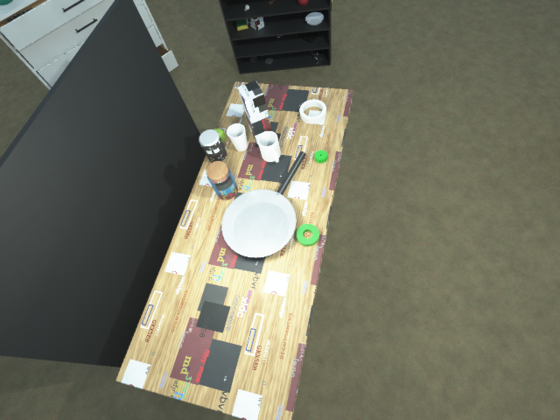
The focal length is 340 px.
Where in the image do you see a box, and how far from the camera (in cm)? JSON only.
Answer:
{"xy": [255, 108], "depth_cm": 112.5}

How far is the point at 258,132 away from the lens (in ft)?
4.015

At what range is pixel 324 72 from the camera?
2481mm

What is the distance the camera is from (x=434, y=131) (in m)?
2.111

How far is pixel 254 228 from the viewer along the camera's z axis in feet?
3.628

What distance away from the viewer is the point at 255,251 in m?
1.067

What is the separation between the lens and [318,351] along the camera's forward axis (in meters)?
1.607

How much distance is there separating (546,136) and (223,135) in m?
1.943

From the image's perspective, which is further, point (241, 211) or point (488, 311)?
point (488, 311)

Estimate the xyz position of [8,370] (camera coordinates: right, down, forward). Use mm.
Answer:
(-1414, 836, 1751)

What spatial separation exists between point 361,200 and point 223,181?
1.095 m

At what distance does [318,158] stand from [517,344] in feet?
4.161

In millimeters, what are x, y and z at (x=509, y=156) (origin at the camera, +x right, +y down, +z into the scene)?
(1341, -314, 1964)

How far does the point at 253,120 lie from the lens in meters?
1.164

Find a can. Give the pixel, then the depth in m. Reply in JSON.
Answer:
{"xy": [213, 145], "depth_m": 1.166}

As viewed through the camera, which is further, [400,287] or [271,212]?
[400,287]

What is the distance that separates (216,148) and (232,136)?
0.092 m

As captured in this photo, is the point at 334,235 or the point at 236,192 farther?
the point at 334,235

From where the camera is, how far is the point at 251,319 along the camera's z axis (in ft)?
3.197
